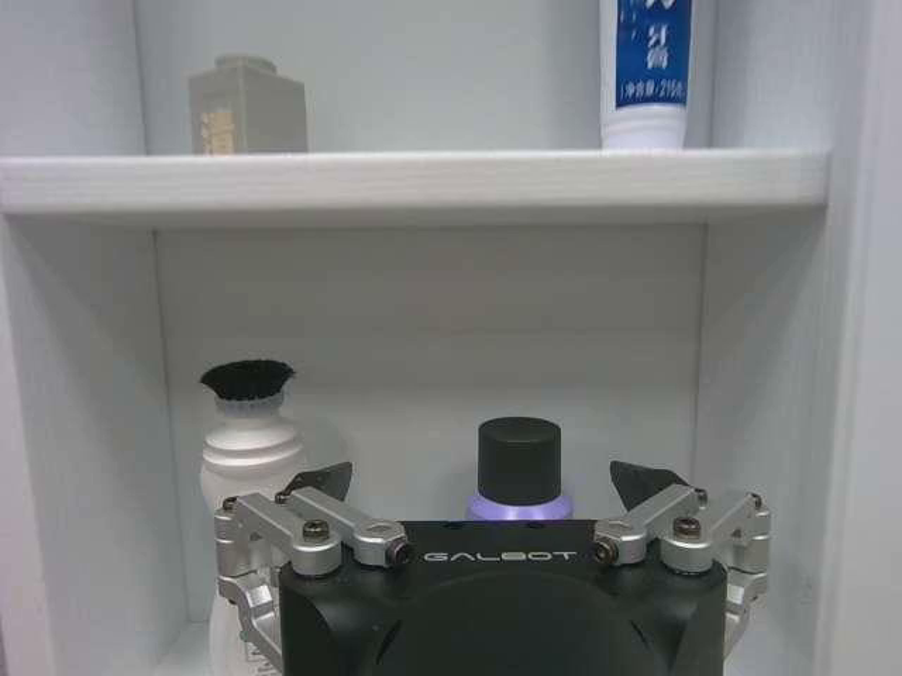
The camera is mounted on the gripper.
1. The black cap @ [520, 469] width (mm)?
approx. 32 mm
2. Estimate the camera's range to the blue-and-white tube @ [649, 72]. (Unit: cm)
approx. 21.2 cm
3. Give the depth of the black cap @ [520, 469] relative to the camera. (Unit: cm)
approx. 21.3 cm
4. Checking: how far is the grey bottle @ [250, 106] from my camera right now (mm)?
approx. 205 mm
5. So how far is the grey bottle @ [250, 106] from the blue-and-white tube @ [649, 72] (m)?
approx. 0.152 m
